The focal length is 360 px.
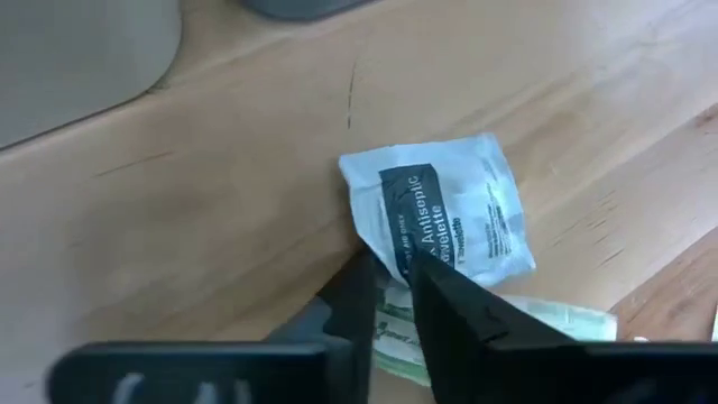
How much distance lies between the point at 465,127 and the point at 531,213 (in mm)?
39

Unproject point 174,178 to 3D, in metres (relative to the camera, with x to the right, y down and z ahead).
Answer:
(-0.051, -0.007, 0.099)

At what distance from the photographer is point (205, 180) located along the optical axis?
101 millimetres

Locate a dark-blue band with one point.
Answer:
(436, 219)

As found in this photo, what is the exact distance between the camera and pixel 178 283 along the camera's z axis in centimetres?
9.8

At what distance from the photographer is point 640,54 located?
14.6 cm

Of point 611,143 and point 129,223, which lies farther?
point 611,143

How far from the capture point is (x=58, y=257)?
91 millimetres

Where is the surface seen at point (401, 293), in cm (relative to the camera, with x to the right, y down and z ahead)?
(1.2, 2.6, 10.6)

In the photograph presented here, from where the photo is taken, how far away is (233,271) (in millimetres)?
102

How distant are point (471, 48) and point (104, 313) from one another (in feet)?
0.45

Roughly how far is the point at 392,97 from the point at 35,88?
0.09m

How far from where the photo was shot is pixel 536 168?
0.13 m

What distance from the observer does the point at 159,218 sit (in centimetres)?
9.8

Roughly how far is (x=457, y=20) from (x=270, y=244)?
0.10 m

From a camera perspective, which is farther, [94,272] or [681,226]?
[681,226]

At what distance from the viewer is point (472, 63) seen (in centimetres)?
12.5

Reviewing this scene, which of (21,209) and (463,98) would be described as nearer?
(21,209)

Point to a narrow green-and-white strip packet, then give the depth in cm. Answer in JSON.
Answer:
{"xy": [579, 322], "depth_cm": 12.6}
